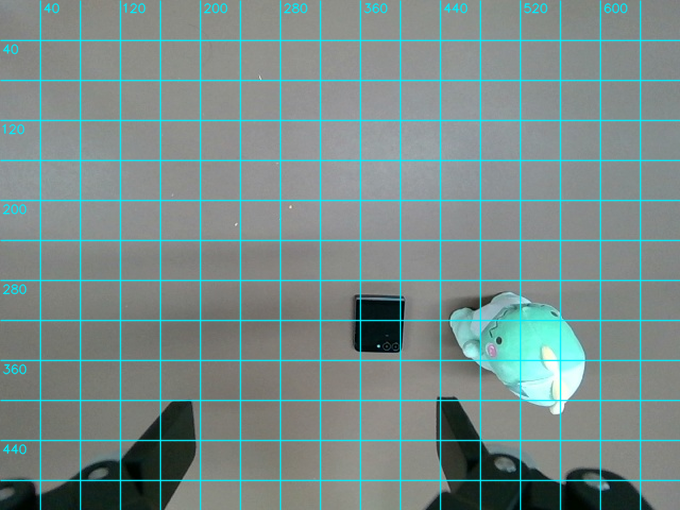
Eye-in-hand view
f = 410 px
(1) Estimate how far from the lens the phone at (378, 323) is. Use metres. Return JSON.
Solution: {"answer_m": 0.594}
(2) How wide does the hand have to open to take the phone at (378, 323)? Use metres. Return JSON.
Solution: {"answer_m": 0.070}
